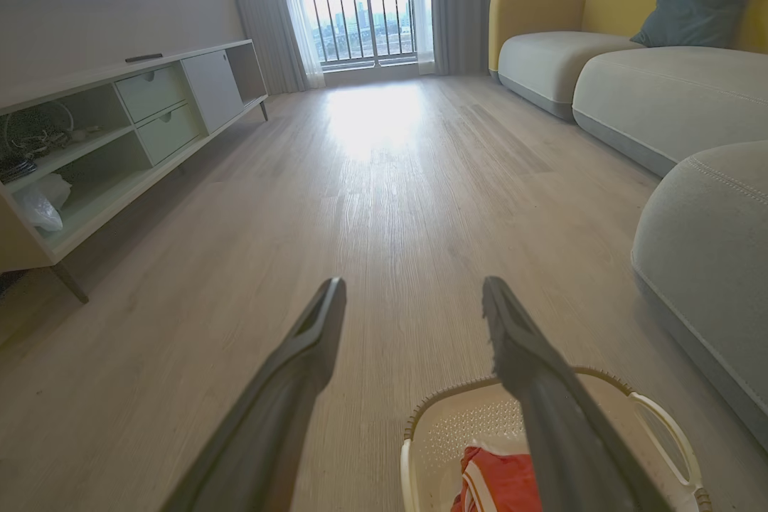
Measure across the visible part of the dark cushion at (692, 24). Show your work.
Real size ≈ 38.1 cm
Opposite edges: (643, 24), (739, 24)
Size in pixels = 739 − 643 = 96 px
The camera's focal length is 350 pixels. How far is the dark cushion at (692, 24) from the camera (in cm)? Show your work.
Distance from the camera = focal length × real size ÷ size in pixels = 350 × 38.1 ÷ 96 = 138.9 cm
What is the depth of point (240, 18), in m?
2.770
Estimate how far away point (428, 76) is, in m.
3.267
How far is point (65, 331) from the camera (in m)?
0.830
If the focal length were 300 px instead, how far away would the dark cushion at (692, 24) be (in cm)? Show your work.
Distance from the camera = focal length × real size ÷ size in pixels = 300 × 38.1 ÷ 96 = 119.1 cm
